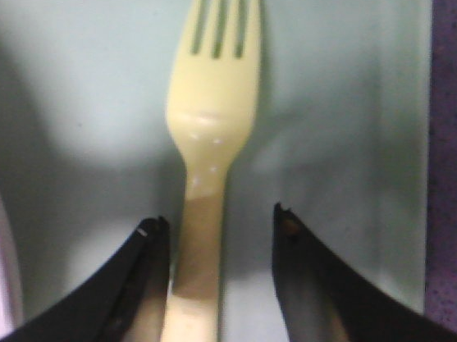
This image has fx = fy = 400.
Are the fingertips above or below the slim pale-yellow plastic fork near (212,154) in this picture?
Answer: below
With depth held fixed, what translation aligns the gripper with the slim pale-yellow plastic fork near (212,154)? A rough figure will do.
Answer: left 0 inches, up 1 inch
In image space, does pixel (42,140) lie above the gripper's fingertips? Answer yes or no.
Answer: yes
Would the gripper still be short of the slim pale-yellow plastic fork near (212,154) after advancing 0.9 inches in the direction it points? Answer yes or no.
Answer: no
